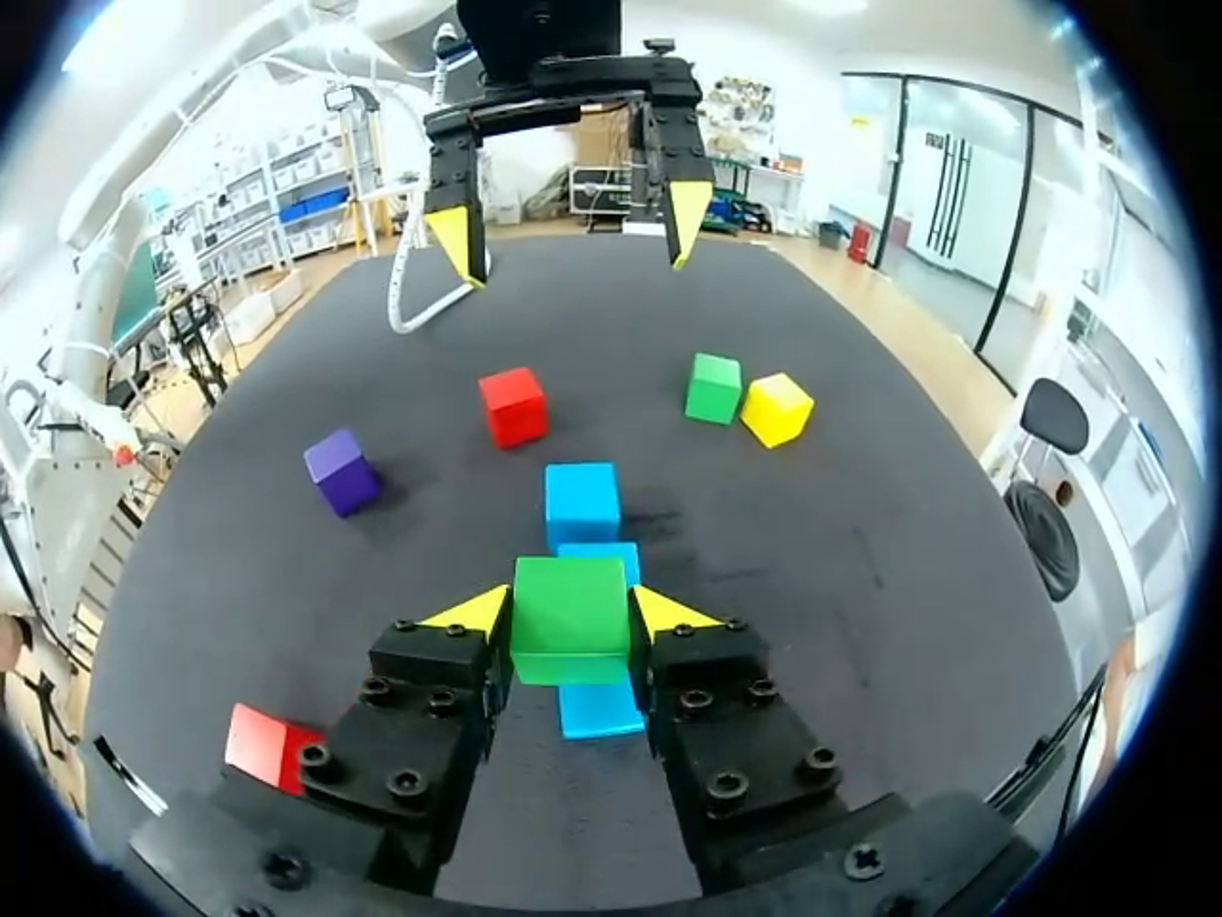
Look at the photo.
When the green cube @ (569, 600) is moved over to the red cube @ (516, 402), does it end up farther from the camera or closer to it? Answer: farther
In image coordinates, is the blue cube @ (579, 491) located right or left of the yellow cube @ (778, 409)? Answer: left
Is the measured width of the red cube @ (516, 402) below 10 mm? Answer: Nope.
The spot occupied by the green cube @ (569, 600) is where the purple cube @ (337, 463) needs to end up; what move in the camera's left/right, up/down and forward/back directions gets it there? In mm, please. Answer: 122 right, then 31 down, then 78 back
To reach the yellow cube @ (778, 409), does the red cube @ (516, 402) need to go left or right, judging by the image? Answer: right
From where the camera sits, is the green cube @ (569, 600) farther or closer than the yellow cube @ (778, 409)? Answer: closer
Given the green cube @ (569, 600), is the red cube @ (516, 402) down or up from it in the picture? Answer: up
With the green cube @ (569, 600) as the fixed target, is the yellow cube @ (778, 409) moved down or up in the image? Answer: down
